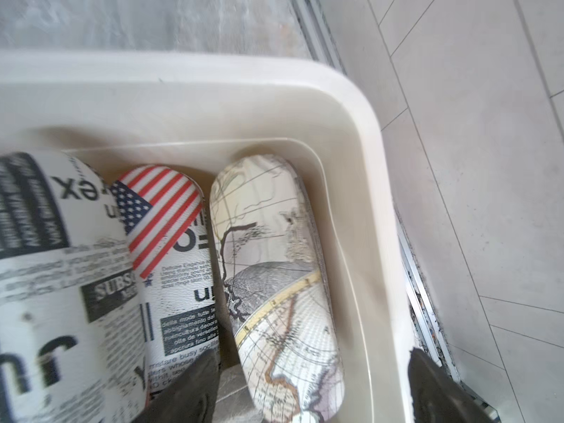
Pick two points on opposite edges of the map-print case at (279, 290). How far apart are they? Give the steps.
True size ~ 6.7 cm
Opposite edges: (225, 301), (328, 281)
Size in the image = sqrt((328 - 225)**2 + (301 - 281)**2) = 105 px
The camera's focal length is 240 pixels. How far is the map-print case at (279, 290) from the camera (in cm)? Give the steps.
Distance from the camera = focal length * true size / size in the image = 240 * 6.7 / 105 = 15.3 cm
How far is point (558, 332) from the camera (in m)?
0.23
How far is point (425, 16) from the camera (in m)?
0.23
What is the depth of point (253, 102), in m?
0.13
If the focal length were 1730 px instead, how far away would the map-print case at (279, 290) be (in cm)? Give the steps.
Distance from the camera = focal length * true size / size in the image = 1730 * 6.7 / 105 = 110.4 cm
